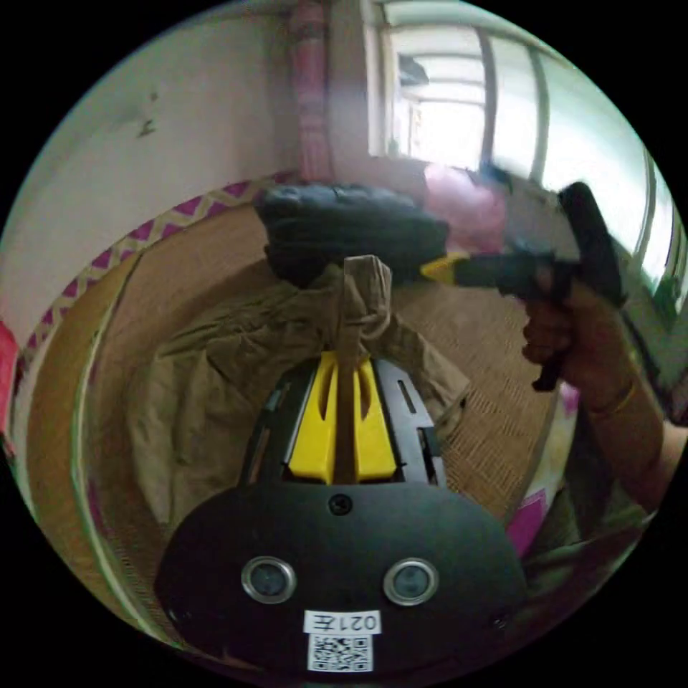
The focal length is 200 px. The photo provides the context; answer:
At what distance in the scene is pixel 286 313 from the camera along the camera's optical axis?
406 millimetres

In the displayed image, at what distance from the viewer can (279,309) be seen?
415 mm

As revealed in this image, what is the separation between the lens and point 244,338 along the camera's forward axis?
1.190ft

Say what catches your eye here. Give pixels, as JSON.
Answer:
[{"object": "khaki pants", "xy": [215, 401]}, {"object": "woven mat", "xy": [494, 430]}]

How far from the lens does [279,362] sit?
0.33 m

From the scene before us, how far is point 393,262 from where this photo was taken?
1.407 ft

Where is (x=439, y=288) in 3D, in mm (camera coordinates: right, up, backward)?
(232, 155, -476)

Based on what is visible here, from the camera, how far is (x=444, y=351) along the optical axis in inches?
13.83

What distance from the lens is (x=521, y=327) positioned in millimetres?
404

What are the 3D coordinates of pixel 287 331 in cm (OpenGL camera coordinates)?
(-11.6, 3.3, -37.2)

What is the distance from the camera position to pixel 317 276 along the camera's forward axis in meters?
0.44
